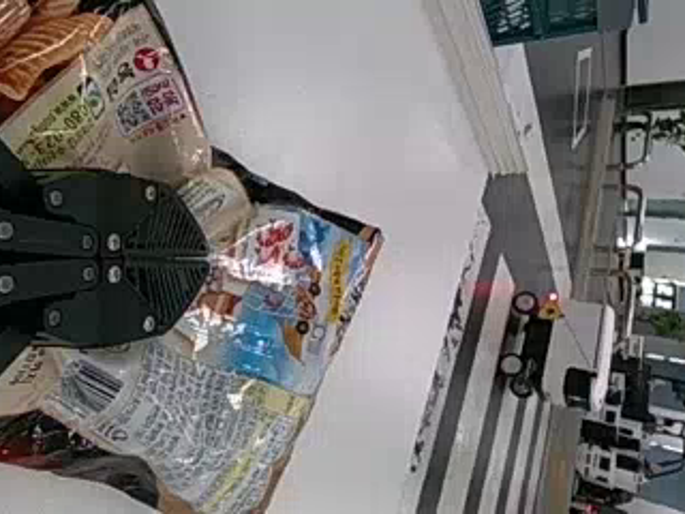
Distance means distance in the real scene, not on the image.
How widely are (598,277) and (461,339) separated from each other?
523.0 centimetres

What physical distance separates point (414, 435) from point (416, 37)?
0.383 metres

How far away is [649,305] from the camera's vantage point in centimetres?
1217.7

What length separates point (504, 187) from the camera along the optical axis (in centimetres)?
325.1

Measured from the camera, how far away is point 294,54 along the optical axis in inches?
11.31

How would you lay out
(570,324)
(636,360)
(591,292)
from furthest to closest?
(636,360) → (591,292) → (570,324)

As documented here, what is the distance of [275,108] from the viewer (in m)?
0.277

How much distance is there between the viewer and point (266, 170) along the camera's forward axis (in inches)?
10.82

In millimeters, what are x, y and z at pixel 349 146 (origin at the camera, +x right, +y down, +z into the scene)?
(6, -81, 343)

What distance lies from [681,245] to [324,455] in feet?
46.038

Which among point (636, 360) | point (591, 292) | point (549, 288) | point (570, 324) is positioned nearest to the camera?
point (570, 324)

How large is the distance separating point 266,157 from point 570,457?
807.5 centimetres

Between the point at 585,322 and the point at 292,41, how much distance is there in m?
3.623

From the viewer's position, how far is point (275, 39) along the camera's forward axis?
10.72 inches

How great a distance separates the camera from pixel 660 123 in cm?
735.1

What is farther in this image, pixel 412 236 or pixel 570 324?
pixel 570 324

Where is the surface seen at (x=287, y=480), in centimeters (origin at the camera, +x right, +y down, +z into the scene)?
(-3.6, 15.0, 31.1)

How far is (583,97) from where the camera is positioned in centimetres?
568.3

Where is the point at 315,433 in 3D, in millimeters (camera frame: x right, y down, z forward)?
(-19, 127, 334)

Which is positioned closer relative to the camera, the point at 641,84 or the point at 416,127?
the point at 416,127

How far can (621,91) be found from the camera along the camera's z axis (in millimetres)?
8508

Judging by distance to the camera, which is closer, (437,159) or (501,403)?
(437,159)

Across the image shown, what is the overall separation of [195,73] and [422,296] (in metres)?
0.311
